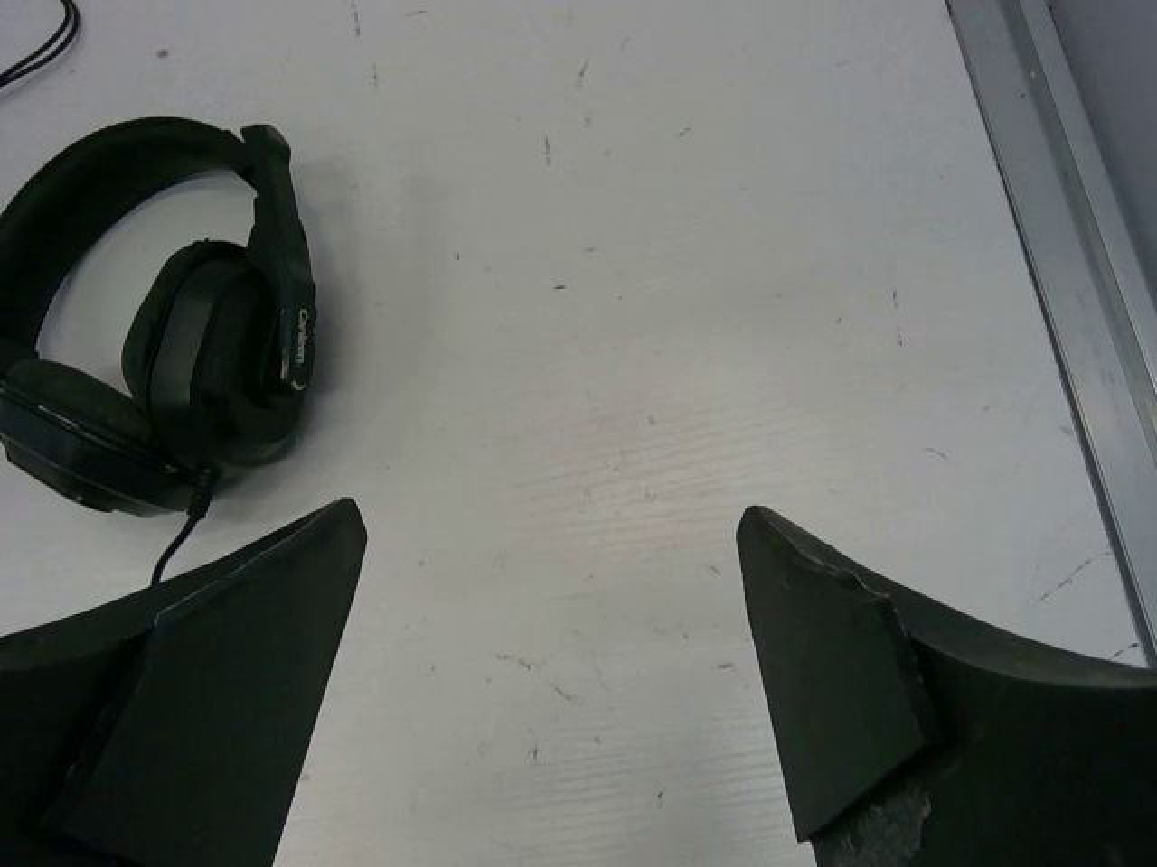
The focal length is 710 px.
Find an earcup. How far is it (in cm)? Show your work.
Pixel: (62, 389)
Edges: (74, 421), (95, 379)
Apparent size = √((95 - 74)² + (421 - 379)²) = 47 px
True size ≈ 1.8 cm
Depth = focal length · true size / apparent size = 710 · 1.8 / 47 = 27.2 cm
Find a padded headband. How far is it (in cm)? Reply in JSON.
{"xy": [118, 167], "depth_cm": 34.0}
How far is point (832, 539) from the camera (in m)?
0.277
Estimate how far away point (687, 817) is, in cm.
26.7
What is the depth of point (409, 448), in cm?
31.3
